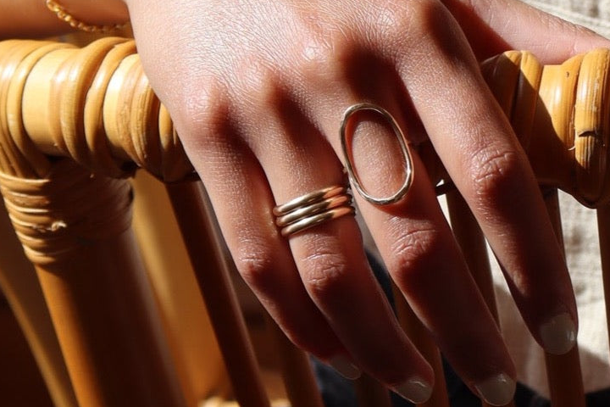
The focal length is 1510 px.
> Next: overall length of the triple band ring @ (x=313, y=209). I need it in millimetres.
My estimate is 19 mm.
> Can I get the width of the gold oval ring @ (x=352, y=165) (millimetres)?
About 16 mm across.
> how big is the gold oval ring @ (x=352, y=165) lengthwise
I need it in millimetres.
Approximately 25 mm.
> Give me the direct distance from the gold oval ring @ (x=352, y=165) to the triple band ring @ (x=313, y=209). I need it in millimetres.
The distance is about 15 mm.
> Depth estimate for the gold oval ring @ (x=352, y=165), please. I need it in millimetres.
Looks like 355 mm.
